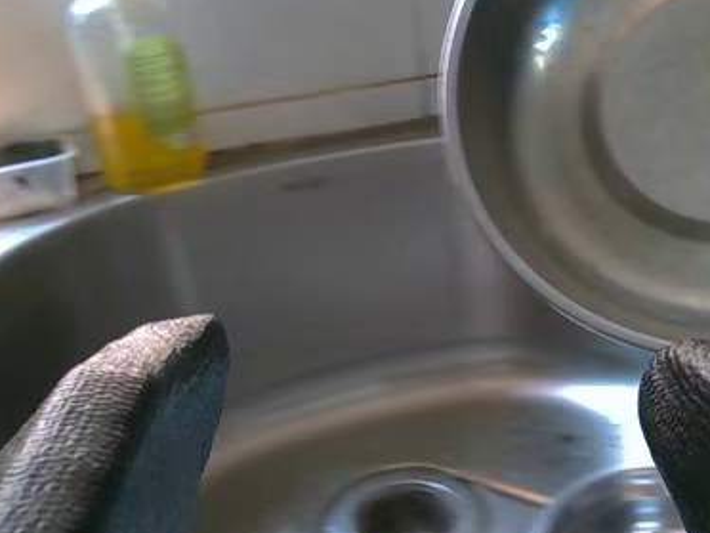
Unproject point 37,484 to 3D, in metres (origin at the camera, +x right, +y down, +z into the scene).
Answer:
(-0.025, 0.017, 0.062)

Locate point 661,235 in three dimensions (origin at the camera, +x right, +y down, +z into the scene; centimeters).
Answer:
(9.2, -0.9, 23.0)

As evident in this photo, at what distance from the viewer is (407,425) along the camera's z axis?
56.7 centimetres

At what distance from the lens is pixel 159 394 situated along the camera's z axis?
0.245 feet

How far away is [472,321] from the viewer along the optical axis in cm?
58.8

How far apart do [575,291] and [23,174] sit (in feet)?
1.221

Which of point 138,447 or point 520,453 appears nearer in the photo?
point 138,447

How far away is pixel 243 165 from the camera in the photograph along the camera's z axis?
54.7cm

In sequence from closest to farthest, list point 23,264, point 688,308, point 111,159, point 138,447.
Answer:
point 138,447 → point 688,308 → point 23,264 → point 111,159

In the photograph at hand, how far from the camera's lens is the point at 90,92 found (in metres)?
0.496

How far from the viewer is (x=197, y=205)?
0.522 meters

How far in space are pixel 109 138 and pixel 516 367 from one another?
32.9 cm

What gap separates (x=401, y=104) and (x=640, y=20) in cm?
37.3

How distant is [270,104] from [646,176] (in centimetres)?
38.6

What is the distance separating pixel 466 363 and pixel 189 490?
0.517m

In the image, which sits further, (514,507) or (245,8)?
(245,8)

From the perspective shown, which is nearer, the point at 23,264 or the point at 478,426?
the point at 23,264

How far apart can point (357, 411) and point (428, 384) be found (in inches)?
2.27

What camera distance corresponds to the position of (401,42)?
59.1cm

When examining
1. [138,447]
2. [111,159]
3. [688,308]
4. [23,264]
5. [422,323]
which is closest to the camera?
[138,447]

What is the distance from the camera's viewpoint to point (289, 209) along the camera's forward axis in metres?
0.545

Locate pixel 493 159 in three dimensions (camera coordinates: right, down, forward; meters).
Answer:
(0.042, -0.033, 0.237)

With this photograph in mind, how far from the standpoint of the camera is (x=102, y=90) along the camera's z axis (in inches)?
19.24
